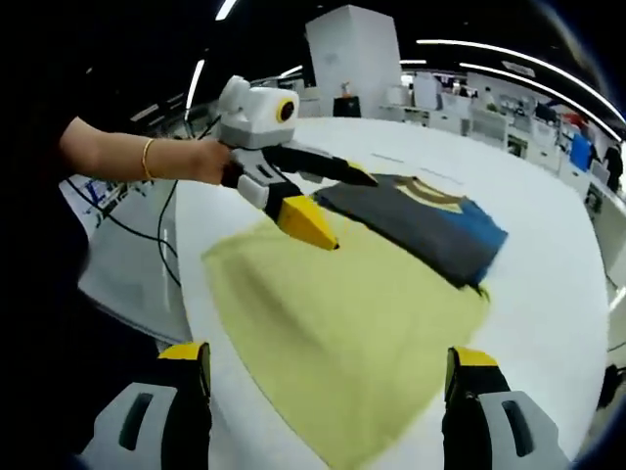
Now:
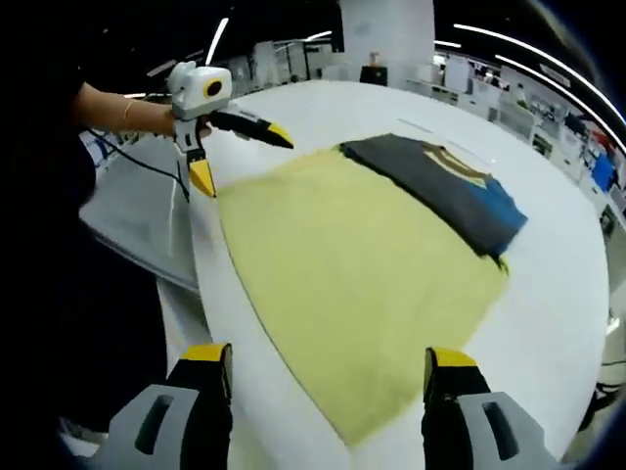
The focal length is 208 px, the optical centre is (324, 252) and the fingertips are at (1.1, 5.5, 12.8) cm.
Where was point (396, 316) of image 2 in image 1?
[378, 362]
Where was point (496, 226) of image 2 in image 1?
[474, 251]
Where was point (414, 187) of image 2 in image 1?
[386, 228]
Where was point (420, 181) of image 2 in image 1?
[392, 220]
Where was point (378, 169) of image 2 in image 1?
[350, 215]
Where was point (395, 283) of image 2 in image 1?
[374, 331]
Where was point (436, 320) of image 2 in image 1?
[417, 360]
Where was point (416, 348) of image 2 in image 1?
[400, 388]
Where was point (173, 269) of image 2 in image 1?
[171, 331]
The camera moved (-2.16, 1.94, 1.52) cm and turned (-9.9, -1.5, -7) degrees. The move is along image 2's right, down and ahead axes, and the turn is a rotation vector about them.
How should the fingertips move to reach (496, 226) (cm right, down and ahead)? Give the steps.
Match in image 1: (474, 251)
Lens distortion: too large to triangulate
Depth ≈ 20.4 cm
Right of the camera ≈ 22.6 cm
Down from the camera ≈ -3.4 cm
From the fingertips = (right, down, depth) − fingertips = (22.6, -3.4, 20.4) − (1.1, 5.5, 12.8) = (21.5, -8.9, 7.6) cm
Is that point where the fingertips would close? no
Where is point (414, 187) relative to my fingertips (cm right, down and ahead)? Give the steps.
Match in image 1: (386, 228)
Lens distortion: too large to triangulate
Depth ≈ 26.1 cm
Right of the camera ≈ 12.5 cm
Down from the camera ≈ -9.0 cm
From the fingertips = (right, down, depth) − fingertips = (12.5, -9.0, 26.1) − (1.1, 5.5, 12.8) = (11.4, -14.5, 13.3) cm
Is that point where the fingertips would close? no
